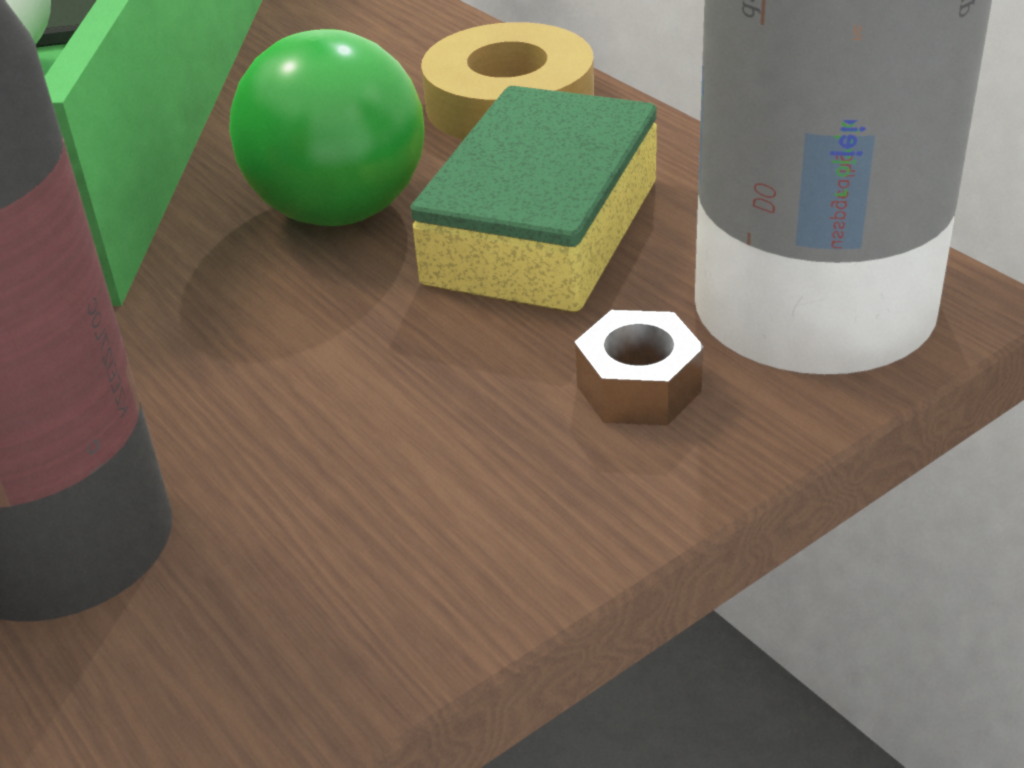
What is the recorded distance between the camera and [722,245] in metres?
0.404

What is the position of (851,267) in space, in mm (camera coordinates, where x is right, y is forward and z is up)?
(95, 386, 33)

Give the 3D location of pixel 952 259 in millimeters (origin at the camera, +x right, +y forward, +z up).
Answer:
(145, 453, 41)

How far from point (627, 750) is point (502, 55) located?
0.877 m

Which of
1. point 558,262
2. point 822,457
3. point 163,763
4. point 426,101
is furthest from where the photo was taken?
point 426,101

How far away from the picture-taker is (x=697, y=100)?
1.093 metres

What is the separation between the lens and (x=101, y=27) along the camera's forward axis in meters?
0.452

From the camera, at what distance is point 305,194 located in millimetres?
456

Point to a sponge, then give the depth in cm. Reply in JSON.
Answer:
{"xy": [536, 197], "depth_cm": 43.7}

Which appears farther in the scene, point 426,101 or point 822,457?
point 426,101

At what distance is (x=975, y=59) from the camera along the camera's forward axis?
14.30 inches

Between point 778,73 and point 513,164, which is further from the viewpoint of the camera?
point 513,164

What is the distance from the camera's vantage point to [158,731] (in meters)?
0.322

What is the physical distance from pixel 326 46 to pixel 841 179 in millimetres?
180

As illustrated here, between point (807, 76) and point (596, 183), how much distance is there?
102 millimetres

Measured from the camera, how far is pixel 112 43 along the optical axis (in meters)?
0.453

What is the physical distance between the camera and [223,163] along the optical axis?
53.0 centimetres

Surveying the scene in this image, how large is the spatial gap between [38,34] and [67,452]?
1.042 ft
